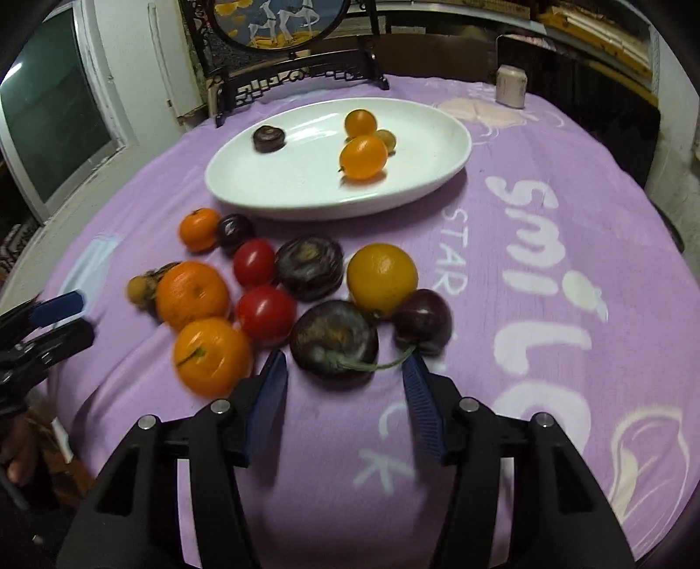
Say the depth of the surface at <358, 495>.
~84mm

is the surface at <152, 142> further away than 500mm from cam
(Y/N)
Y

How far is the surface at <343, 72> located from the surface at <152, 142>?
~1131mm

